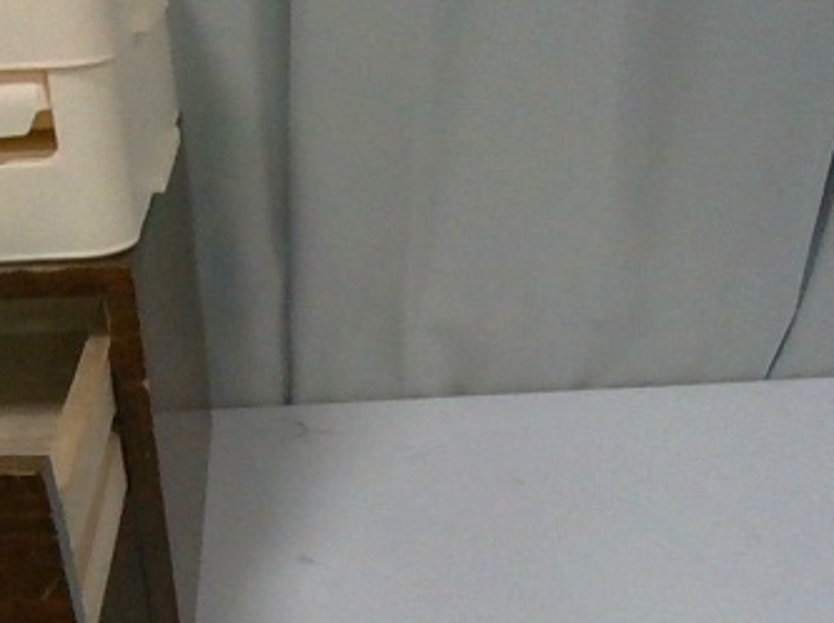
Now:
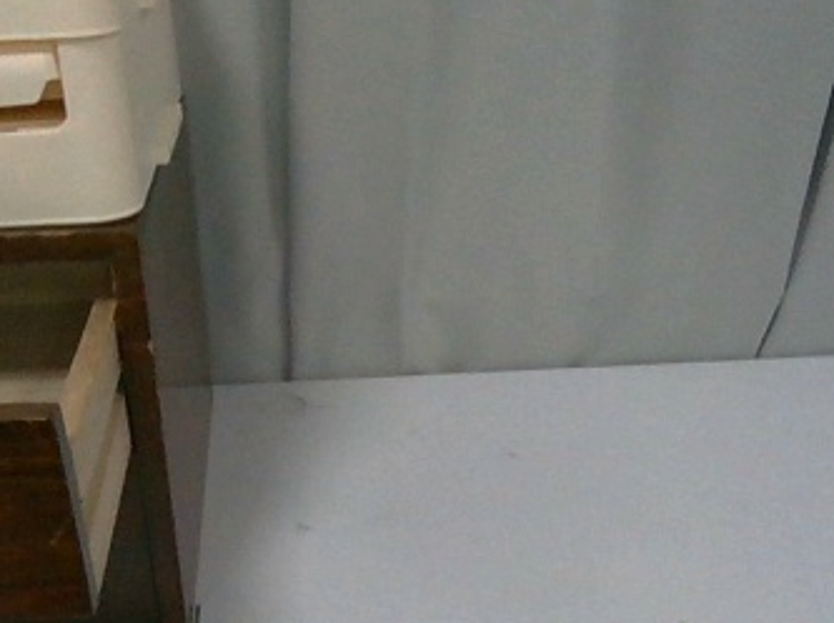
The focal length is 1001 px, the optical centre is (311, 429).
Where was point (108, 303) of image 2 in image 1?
[102, 341]
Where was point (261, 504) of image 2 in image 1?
[262, 534]
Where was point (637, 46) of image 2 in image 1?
[646, 64]
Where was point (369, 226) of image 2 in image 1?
[371, 247]
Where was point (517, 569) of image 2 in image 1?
[525, 603]
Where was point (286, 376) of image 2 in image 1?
[287, 400]
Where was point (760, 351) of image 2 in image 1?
[770, 372]
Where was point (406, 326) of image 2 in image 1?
[410, 348]
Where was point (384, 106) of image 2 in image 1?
[387, 126]
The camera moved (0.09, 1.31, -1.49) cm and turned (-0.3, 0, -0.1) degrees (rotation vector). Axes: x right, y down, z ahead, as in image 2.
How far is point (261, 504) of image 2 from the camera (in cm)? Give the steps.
In image 1: (262, 534)
Lens distortion: small
With the camera's turn undone = (262, 534) rotated by (0.3, 0, 0.1) degrees = (262, 529)
Shift in y = 529 - 504 = 25 px
Pixels from centre = 529 - 429 = 100 px
Depth = (focal length × move down - pixels from centre × move ahead) / shift = (1001 × 1.31 - 100 × (-1.49)) / 25 = (1311.31 - (-149)) / 25 = 1460.31 / 25 = 58.4 cm
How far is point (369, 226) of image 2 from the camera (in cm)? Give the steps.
In image 1: (371, 247)
Lens distortion: small
With the camera's turn undone = (371, 247) rotated by (0.3, 0, 0.1) degrees = (371, 242)
Shift in y = 242 - 226 = 16 px
Pixels from centre = 242 - 429 = -187 px
Depth = (focal length × move down - pixels from centre × move ahead) / shift = (1001 × 1.31 - (-187) × (-1.49)) / 16 = (1311.31 - 278.63) / 16 = 1032.68 / 16 = 64.5 cm
